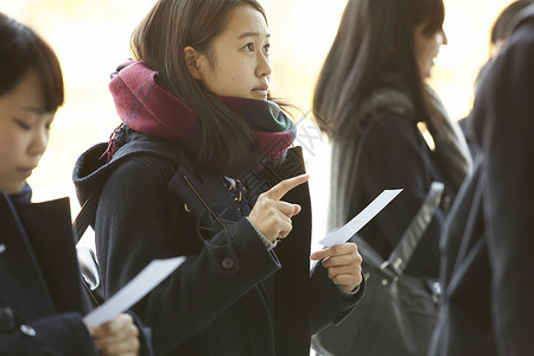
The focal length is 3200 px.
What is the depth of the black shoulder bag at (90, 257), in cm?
609.7
